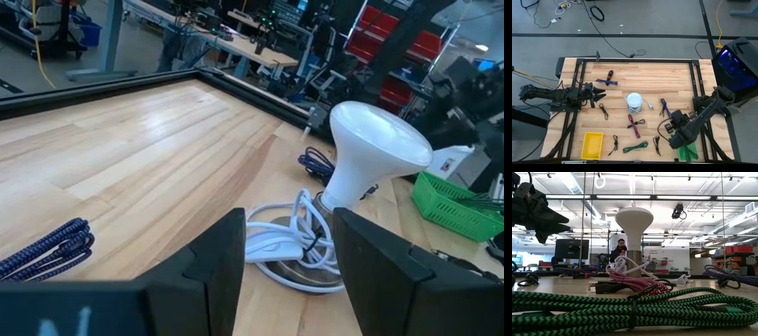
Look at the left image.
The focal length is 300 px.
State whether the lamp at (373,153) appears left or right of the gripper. Right
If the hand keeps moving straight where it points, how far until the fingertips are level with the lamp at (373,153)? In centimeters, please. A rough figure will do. 13 cm
